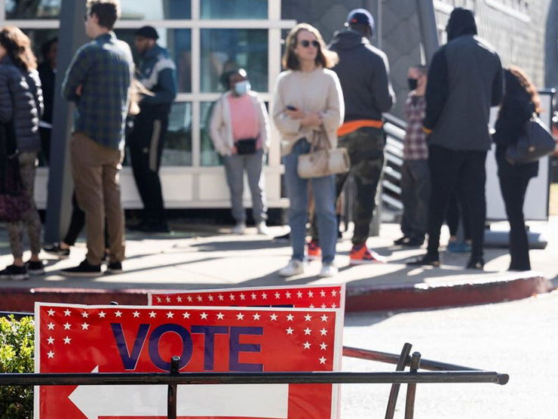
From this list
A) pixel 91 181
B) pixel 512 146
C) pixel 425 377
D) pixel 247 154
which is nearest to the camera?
pixel 425 377

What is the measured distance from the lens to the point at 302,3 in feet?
74.2

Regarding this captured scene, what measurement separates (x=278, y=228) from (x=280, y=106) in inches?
188

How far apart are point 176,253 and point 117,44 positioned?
2719 millimetres

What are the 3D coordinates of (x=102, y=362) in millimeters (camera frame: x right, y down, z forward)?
(-419, 362, 2889)

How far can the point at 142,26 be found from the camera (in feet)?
41.5

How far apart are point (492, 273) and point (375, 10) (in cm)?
372

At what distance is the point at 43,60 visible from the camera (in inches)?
479

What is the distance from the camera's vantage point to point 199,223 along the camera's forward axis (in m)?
14.1

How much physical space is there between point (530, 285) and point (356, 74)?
2232 mm

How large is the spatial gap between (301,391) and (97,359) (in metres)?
0.50

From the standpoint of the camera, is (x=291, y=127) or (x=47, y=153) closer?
(x=291, y=127)

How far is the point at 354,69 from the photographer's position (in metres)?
10.2

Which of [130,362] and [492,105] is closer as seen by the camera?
[130,362]

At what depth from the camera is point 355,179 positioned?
34.2ft

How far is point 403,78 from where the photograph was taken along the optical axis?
23.8 metres

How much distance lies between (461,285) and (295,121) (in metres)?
1.78

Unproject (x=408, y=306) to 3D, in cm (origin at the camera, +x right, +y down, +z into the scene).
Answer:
(95, 71, 905)

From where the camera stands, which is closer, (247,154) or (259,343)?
(259,343)

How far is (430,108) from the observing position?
998cm

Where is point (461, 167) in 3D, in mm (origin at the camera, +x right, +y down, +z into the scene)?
(1497, -341, 10146)

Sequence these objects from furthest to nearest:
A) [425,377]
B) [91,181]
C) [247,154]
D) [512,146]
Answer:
[247,154]
[512,146]
[91,181]
[425,377]

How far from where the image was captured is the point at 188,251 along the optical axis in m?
11.2
